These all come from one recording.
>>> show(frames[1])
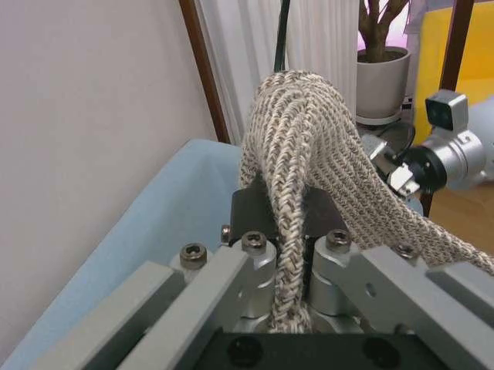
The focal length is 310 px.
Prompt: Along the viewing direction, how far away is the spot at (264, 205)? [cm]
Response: About 16.4 centimetres.

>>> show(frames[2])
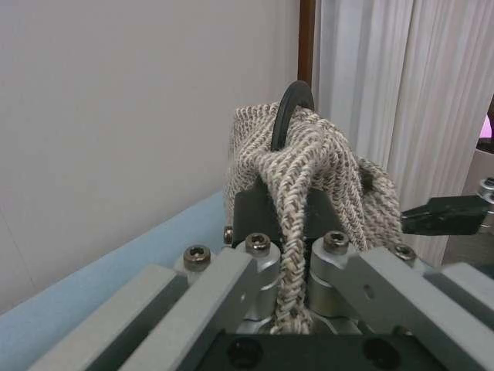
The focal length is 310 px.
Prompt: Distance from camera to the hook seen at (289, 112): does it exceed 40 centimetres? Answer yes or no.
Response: No.

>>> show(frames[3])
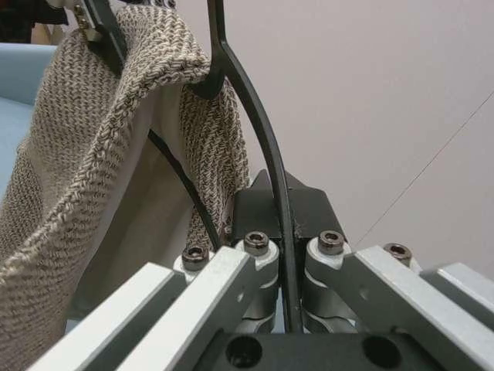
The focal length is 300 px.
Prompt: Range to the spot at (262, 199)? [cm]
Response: About 15.9 centimetres.

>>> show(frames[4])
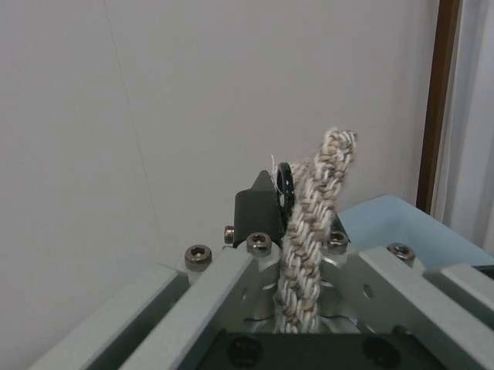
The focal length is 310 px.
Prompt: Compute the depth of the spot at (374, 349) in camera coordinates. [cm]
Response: About 8.0 centimetres.

